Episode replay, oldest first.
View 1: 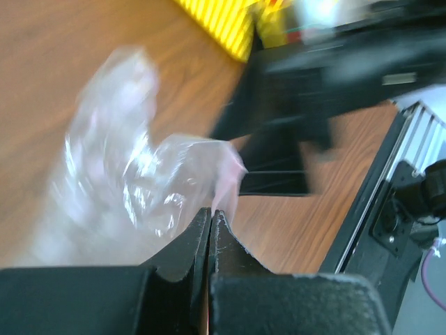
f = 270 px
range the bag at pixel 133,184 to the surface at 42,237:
11.6 cm.
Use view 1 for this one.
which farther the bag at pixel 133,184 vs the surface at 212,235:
The bag at pixel 133,184.
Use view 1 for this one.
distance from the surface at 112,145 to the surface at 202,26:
29.6 cm.
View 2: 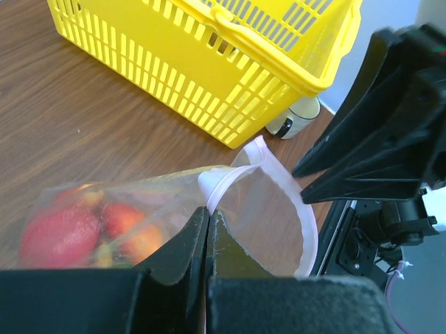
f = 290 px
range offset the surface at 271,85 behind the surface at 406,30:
18.7 cm.
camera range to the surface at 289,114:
52.1 cm.
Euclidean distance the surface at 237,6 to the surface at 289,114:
26.6 cm.
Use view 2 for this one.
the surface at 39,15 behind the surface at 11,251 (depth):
15.3 cm.
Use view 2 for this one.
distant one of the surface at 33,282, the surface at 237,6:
The surface at 237,6.
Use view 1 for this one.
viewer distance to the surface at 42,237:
31.0 cm.
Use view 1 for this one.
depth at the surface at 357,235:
46.2 cm.
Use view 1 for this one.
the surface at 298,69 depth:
13.8 cm.
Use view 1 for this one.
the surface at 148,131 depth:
39.5 cm.
